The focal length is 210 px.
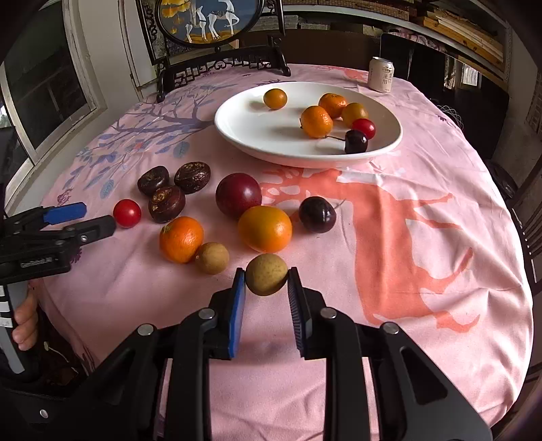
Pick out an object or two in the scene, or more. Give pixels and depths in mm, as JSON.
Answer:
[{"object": "dark red plum", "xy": [238, 194], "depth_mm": 164}, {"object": "cherry", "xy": [317, 214], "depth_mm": 153}, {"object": "tangerine", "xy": [181, 239], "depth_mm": 141}, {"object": "drink can", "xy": [382, 75], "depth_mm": 354}, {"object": "small tan longan", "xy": [266, 274], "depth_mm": 111}, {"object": "white plate", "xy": [251, 136], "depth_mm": 256}]

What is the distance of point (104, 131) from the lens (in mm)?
397

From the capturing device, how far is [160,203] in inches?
7.09

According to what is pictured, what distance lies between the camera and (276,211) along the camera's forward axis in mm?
150

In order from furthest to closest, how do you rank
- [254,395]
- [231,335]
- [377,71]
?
[377,71]
[254,395]
[231,335]

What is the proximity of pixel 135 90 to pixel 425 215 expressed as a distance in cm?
171.3

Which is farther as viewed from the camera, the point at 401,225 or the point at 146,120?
the point at 146,120

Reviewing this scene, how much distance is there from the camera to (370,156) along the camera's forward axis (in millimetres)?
174

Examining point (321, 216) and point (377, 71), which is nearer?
point (321, 216)

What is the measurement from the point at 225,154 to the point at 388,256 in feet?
0.70

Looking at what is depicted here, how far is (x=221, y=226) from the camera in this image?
18.1cm

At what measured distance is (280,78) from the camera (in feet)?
1.47

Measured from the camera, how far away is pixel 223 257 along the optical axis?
14.4cm

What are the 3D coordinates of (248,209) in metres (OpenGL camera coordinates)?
(-0.015, 0.009, -0.156)

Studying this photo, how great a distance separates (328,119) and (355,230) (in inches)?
5.36

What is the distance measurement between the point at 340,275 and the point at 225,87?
479 mm

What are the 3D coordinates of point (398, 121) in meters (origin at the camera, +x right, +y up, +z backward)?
(0.175, 0.134, -0.218)

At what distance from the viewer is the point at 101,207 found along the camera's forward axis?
215mm
